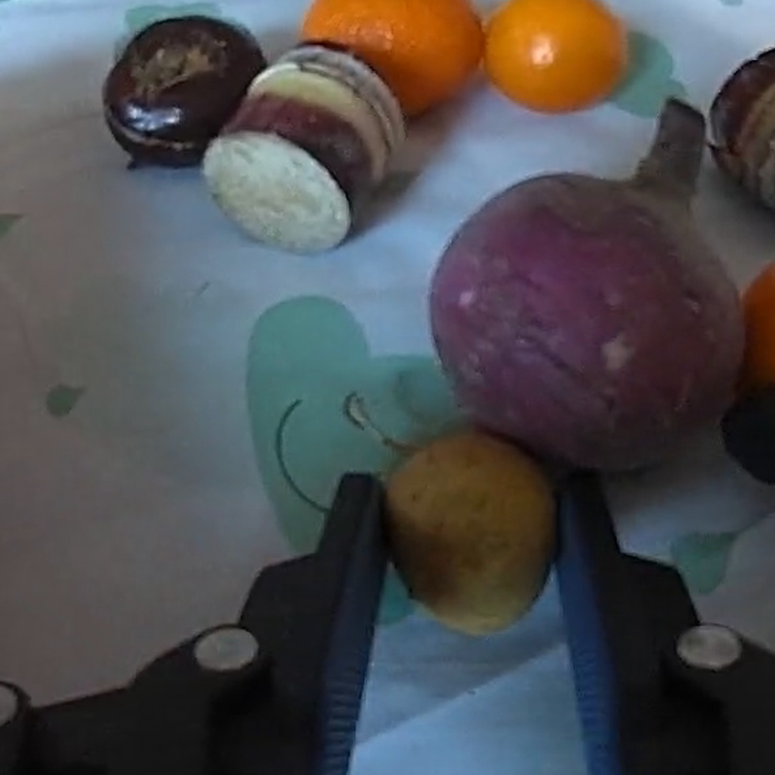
Which is more close to camera, the small yellow fruit at pixel (473, 509) or the dark brown fruit at pixel (175, 84)? Tell me briefly.
The small yellow fruit is closer.

How wide does the hand have to open to take the small yellow fruit at pixel (473, 509) (inches)? Tell me briefly.
Around 0.9 inches, I'd say.

What's the distance between the small yellow fruit at pixel (473, 509) and the dark brown fruit at pixel (175, 84) (inches)? Tell me briefly.
Approximately 5.1 inches.

